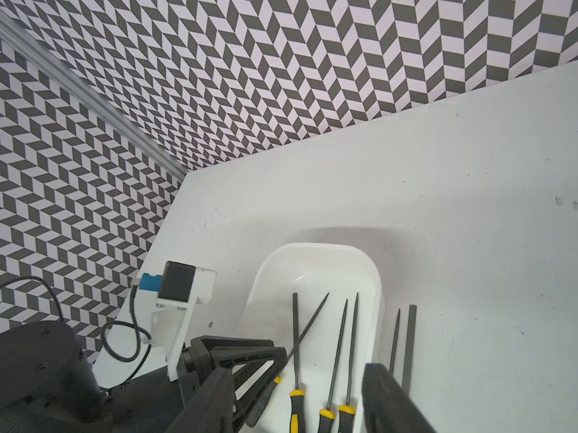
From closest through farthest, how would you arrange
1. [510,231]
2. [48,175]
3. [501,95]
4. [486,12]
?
[510,231]
[486,12]
[501,95]
[48,175]

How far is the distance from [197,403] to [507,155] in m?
0.401

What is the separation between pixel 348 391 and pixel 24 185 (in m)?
0.694

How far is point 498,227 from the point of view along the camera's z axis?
0.290m

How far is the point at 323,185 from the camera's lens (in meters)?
0.442

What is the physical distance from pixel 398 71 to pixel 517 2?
133 mm

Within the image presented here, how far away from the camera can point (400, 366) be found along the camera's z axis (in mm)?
266

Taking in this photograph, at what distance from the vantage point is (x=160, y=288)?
0.222 metres

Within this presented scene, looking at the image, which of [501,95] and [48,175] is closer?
[501,95]

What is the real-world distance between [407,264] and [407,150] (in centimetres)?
17.2

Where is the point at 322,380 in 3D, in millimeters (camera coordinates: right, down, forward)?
(38, 175, 291)

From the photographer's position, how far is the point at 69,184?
56.8 cm

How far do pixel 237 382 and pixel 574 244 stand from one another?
341mm

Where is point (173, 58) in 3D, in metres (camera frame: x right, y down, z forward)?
(-0.208, -0.266, 0.465)

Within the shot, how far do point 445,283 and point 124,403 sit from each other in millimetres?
321

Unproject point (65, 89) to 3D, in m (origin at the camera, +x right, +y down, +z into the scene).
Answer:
(-0.499, -0.264, 0.561)

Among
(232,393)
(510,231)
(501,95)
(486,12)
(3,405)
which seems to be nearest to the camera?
(232,393)

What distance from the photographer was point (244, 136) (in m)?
0.591

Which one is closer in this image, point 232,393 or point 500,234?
point 232,393

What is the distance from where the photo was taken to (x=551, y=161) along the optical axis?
0.299 m

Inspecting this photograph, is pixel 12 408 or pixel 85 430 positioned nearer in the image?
pixel 12 408

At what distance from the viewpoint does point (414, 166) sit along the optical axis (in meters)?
0.378

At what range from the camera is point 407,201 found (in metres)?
0.355
